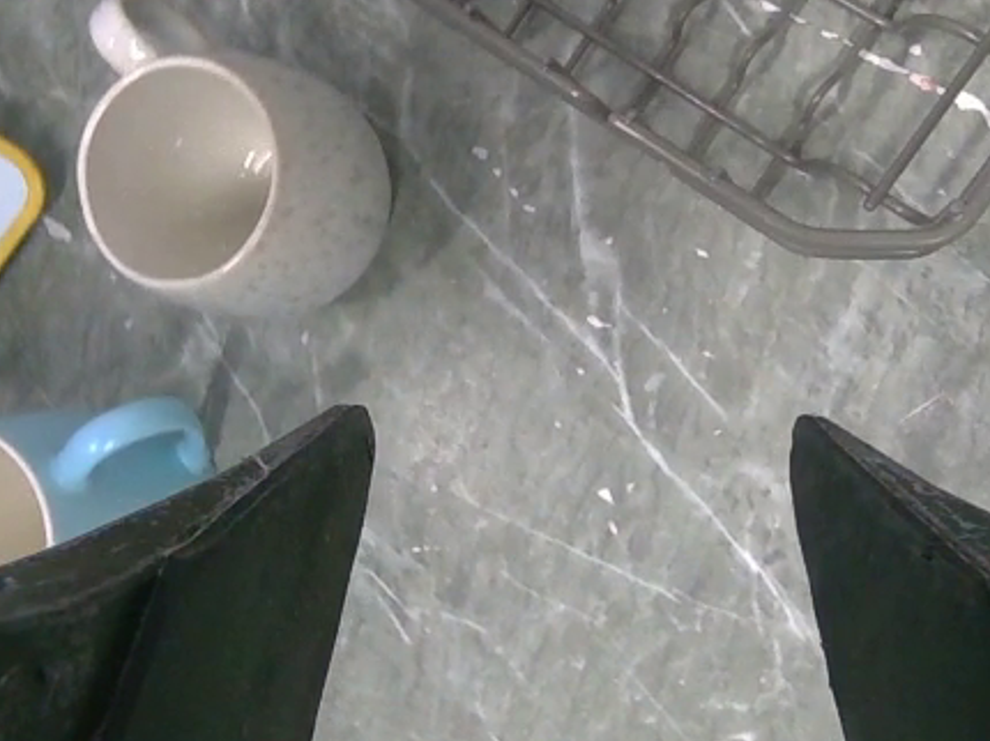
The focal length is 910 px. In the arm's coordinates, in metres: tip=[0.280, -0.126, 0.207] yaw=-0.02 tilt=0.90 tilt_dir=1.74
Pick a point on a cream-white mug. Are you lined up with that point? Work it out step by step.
Cream-white mug: pixel (233, 176)
Going straight down, the gripper lands at: (723, 375)
Gap right in the picture ~ -0.198 m
Gap up in the picture ~ 0.080 m
Picture right, in the arm's axes = (cos(yaw), sin(yaw)) = (cos(-0.02), sin(-0.02)) = (1.000, -0.020)
Picture up, in the arm's axes = (-sin(yaw), cos(yaw)) = (0.020, 1.000)
Move = gap right * picture right + gap up * picture up = -0.198 * (1.000, -0.020) + 0.080 * (0.020, 1.000) = (-0.196, 0.084) m
New position = tip + move = (0.280, -0.126) + (-0.196, 0.084) = (0.084, -0.042) m
Length of the move = sqrt((-0.196)**2 + 0.084**2) = 0.213 m
Lined up (within 0.02 m)? 0.213 >= 0.02, so no
